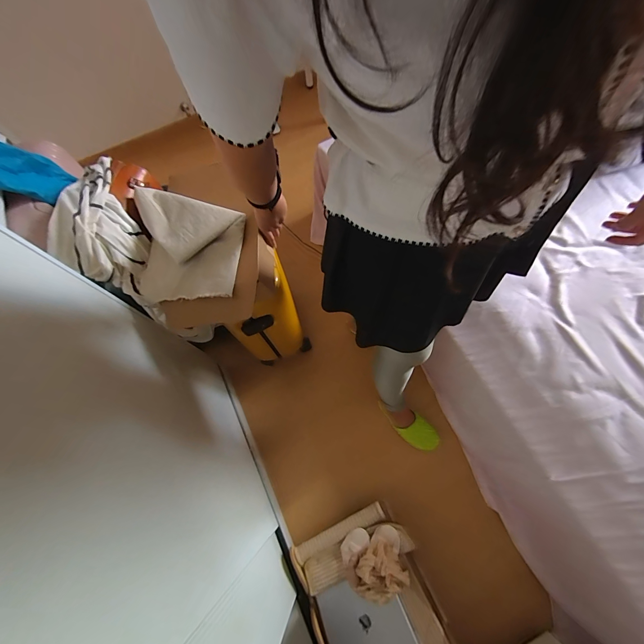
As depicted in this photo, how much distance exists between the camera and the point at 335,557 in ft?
3.035

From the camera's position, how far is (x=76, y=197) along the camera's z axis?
719 mm

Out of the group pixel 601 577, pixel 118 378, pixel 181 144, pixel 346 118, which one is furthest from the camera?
pixel 181 144

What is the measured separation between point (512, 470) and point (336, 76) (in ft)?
3.540

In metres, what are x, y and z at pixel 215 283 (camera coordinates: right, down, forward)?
(-0.229, -0.084, 0.668)

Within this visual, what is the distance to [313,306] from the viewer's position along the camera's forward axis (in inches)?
48.96

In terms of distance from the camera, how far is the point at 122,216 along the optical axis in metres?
0.735

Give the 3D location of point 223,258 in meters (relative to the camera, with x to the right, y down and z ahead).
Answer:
(-0.217, -0.140, 0.689)

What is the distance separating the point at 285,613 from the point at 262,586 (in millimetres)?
187

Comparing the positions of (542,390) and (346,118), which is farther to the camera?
(542,390)

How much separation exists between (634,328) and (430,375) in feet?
1.922

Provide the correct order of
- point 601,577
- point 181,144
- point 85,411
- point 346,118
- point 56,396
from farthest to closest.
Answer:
1. point 181,144
2. point 601,577
3. point 85,411
4. point 56,396
5. point 346,118

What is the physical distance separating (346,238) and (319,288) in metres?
0.768

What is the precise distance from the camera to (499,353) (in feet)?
2.734

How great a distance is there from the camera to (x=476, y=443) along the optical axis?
101.4 centimetres

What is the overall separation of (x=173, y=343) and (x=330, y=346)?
0.598 metres

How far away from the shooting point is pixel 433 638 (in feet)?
2.653

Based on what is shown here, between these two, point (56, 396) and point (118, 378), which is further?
point (118, 378)

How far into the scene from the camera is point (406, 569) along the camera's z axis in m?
0.900

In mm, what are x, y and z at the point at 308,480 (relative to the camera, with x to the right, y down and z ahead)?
(-50, 582, 1142)

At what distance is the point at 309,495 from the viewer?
111.8cm

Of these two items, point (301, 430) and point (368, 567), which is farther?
point (301, 430)

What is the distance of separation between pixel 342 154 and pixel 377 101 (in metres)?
0.209
